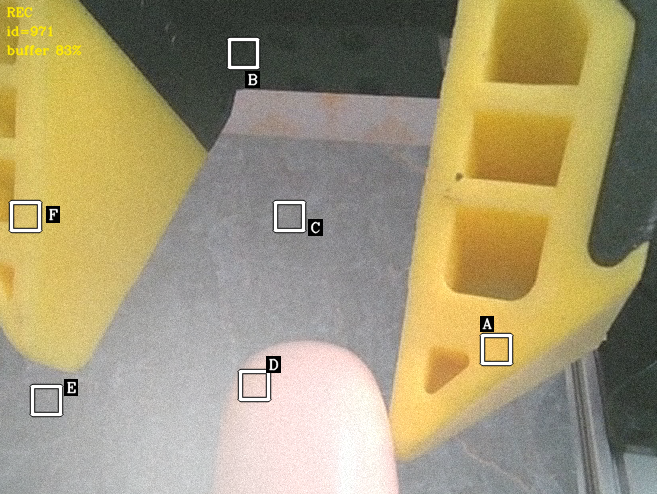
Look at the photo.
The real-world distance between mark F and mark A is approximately 71 mm.
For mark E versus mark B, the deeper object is mark E.
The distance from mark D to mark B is 93 mm.
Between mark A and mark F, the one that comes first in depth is mark A.
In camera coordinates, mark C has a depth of 610 mm.
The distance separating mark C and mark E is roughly 275 mm.
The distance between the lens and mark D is 67 mm.
